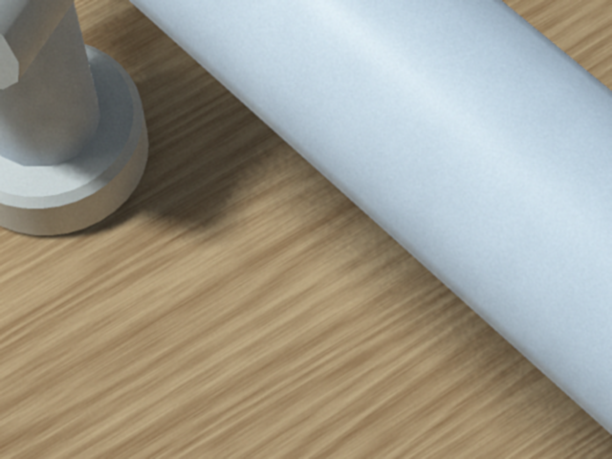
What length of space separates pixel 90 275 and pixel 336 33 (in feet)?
1.40

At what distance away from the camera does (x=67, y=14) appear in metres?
0.65

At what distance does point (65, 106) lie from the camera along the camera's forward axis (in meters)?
0.69

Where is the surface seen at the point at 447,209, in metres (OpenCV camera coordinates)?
(0.029, -0.004, 0.319)

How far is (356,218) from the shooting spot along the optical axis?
0.74 m

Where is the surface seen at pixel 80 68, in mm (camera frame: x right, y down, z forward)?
(-99, -71, 682)

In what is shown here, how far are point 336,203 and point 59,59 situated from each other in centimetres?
16.1

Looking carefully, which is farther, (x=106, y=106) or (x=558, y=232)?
(x=106, y=106)

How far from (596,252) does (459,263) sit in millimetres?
31

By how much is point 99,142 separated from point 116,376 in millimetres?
109

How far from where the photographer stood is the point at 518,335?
0.32 metres

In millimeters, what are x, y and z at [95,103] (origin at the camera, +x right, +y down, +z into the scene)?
(-97, -58, 717)

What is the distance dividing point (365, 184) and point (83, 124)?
39.8cm

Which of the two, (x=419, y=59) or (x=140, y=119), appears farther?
(x=140, y=119)

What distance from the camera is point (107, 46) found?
79.2 centimetres

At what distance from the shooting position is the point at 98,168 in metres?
0.72

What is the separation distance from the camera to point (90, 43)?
79.3cm

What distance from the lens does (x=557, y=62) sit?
1.068 ft

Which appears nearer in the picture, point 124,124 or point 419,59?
point 419,59

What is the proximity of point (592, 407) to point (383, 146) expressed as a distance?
0.227 ft

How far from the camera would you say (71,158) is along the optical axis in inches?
28.41
